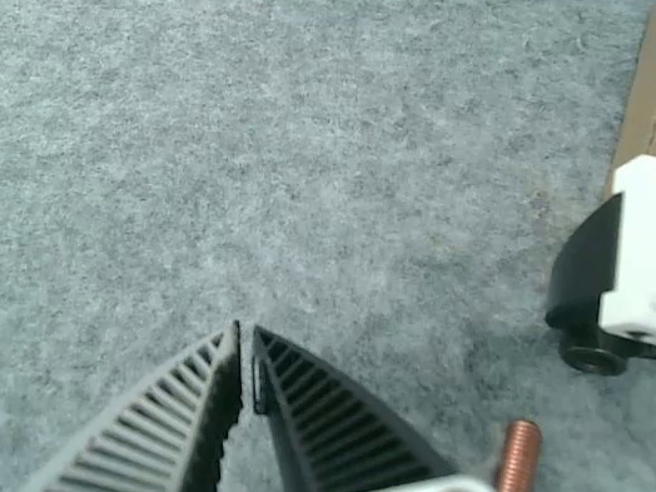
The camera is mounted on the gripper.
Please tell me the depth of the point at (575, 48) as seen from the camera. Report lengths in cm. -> Approx. 23.9 centimeters
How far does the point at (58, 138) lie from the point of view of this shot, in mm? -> Approx. 212 millimeters
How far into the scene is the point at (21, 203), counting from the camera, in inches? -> Approx. 7.8 inches
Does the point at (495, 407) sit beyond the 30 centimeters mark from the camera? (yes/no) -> No
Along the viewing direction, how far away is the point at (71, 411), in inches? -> Approx. 6.7 inches
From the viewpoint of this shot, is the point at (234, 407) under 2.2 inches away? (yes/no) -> No
